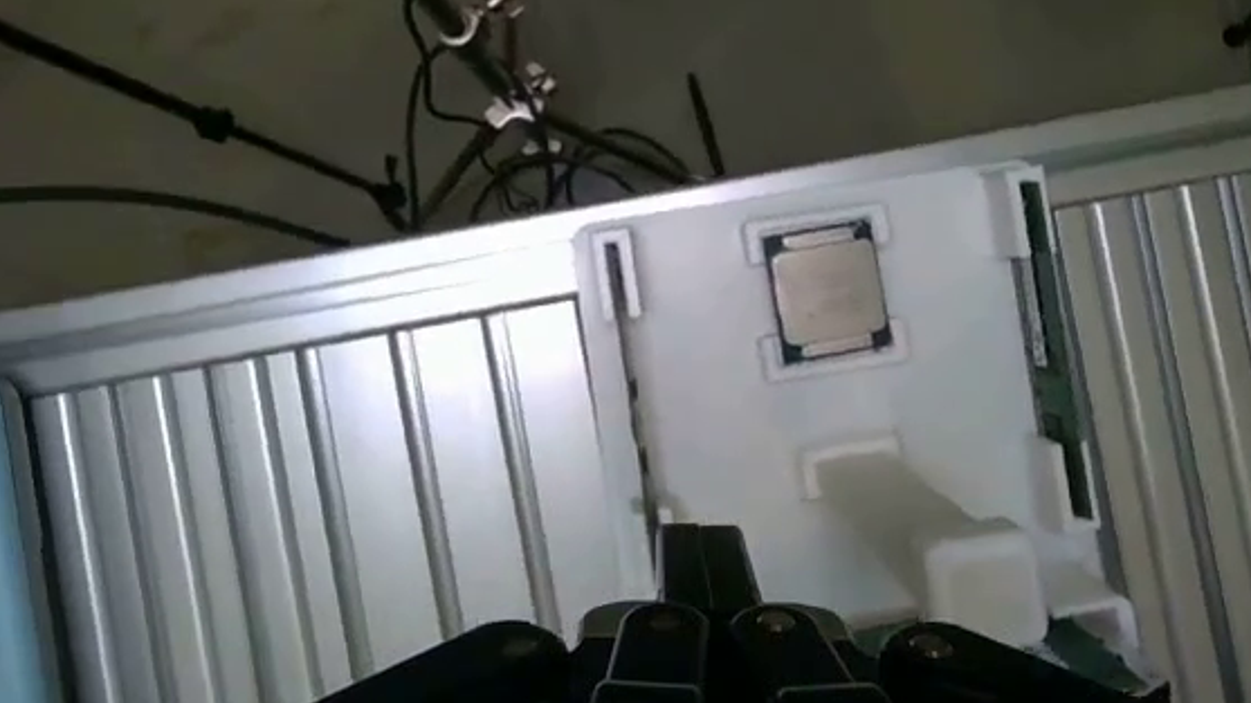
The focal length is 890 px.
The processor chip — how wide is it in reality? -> 4.3 cm
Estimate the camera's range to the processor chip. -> 35.5 cm
